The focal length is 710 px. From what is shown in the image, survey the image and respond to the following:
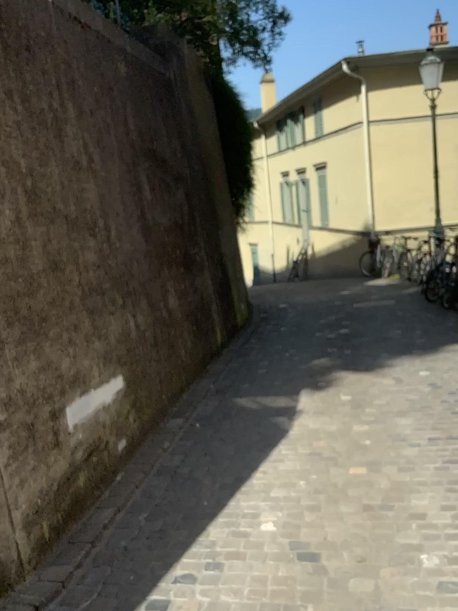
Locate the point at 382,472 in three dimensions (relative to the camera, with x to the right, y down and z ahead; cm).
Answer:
(83, 90, 382)

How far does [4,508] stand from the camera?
2.79 m

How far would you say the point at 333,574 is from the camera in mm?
2753

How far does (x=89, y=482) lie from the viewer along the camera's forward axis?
3.69 meters

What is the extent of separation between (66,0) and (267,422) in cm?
313

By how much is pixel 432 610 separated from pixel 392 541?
1.78 ft

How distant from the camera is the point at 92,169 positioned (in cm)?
462

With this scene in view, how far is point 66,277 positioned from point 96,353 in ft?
1.75

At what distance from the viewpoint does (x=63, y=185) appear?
400 cm

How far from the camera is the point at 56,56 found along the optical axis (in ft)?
14.2

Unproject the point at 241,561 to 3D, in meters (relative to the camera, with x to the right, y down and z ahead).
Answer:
(0.05, 1.05, 2.92)

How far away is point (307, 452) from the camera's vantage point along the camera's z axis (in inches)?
167

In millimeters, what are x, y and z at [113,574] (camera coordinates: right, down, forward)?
(-473, 1095, 2919)

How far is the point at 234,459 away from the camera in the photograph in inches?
167

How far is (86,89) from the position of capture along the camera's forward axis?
482cm
